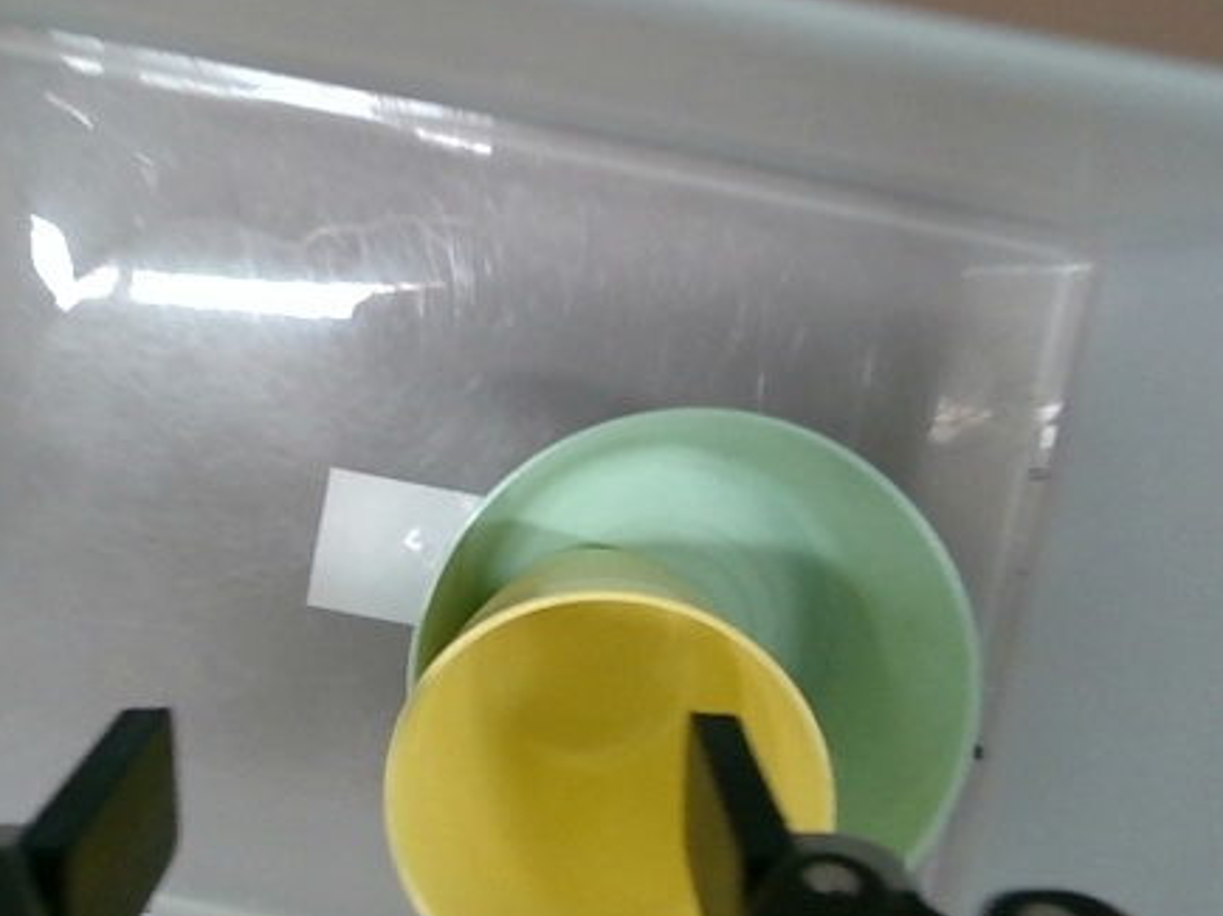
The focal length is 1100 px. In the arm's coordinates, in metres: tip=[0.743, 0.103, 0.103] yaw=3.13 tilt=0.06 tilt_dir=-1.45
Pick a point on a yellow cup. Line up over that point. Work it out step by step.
Yellow cup: pixel (539, 737)
Spot straight below the gripper: (445, 703)
Gap right in the picture ≈ 0.019 m
Gap up in the picture ≈ -0.027 m
Picture right, in the arm's axes = (cos(yaw), sin(yaw)) = (cos(3.13), sin(3.13)) = (-1.000, 0.012)
Picture up, in the arm's axes = (-sin(yaw), cos(yaw)) = (-0.012, -1.000)
Move = gap right × picture right + gap up × picture up = 0.019 × (-1.000, 0.012) + (-0.027) × (-0.012, -1.000) = (-0.019, 0.027) m
Goal = tip + move = (0.743, 0.103) + (-0.019, 0.027) = (0.724, 0.130) m
Length of the move = √((-0.019)² + 0.027²) = 0.033 m
Lined up already (within 0.02 m)? 0.033 ≥ 0.02, so no
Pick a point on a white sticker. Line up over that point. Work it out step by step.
White sticker: pixel (390, 534)
Spot straight below the gripper: (445, 703)
Gap right in the picture ≈ -0.017 m
Gap up in the picture ≈ 0.022 m
Picture right, in the arm's axes = (cos(yaw), sin(yaw)) = (cos(3.13), sin(3.13)) = (-1.000, 0.012)
Picture up, in the arm's axes = (-sin(yaw), cos(yaw)) = (-0.012, -1.000)
Move = gap right × picture right + gap up × picture up = -0.017 × (-1.000, 0.012) + 0.022 × (-0.012, -1.000) = (0.017, -0.022) m
Goal = tip + move = (0.743, 0.103) + (0.017, -0.022) = (0.760, 0.081) m
Length of the move = √(0.017² + (-0.022)²) = 0.028 m
Lined up already (within 0.02 m)? 0.028 ≥ 0.02, so no
